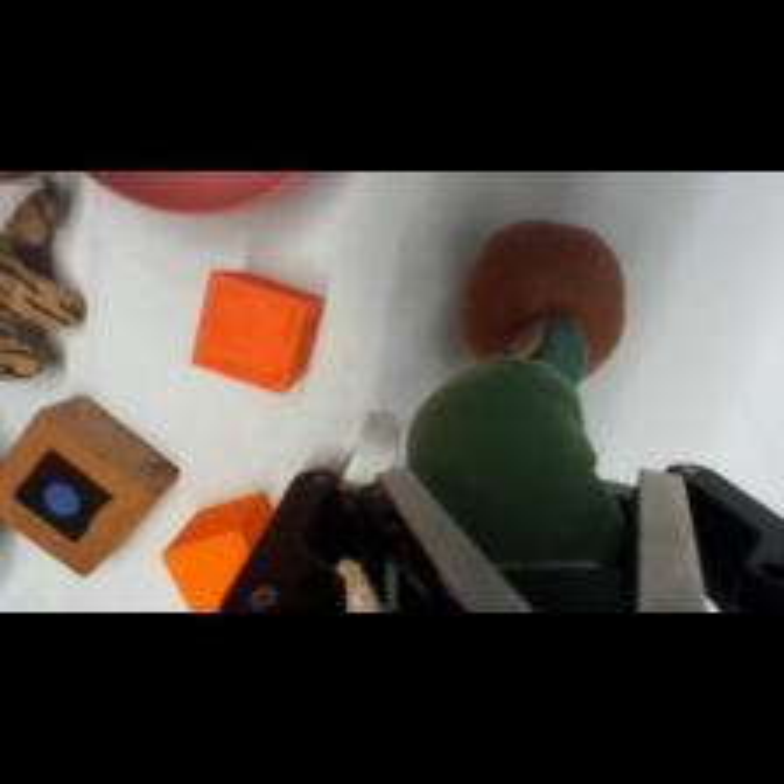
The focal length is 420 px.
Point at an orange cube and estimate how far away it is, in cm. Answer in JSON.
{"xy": [257, 330], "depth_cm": 23.6}
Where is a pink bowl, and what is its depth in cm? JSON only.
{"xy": [169, 190], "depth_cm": 22.9}
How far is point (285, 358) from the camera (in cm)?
24.1
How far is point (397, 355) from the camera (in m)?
0.29
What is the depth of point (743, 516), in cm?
9.8
